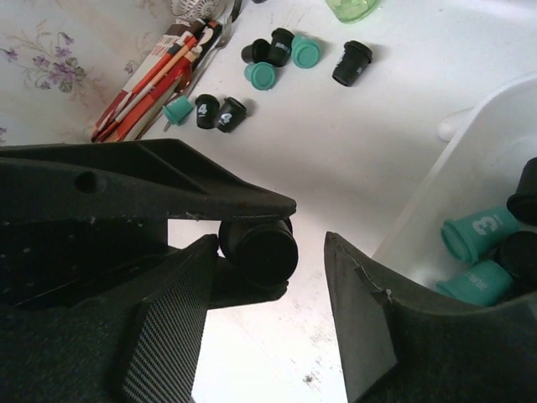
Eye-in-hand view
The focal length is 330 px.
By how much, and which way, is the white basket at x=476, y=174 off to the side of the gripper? 17.2 cm to the right
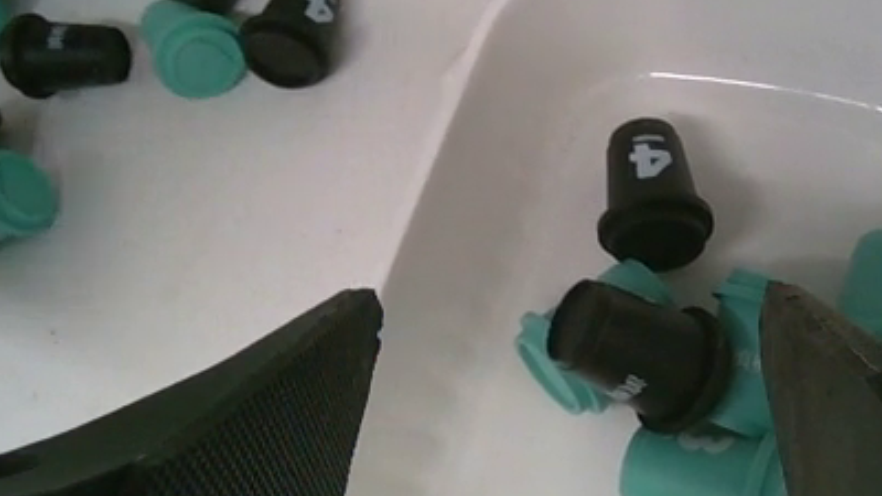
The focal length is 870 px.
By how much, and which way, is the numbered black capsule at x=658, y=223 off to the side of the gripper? 3.3 cm to the right
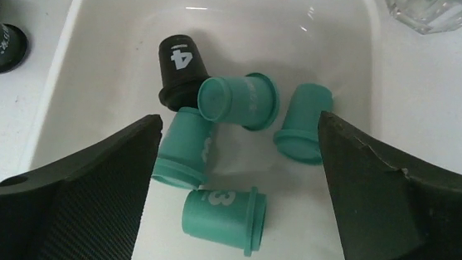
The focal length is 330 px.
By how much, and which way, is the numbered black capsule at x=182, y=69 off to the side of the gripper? 2.9 cm to the left
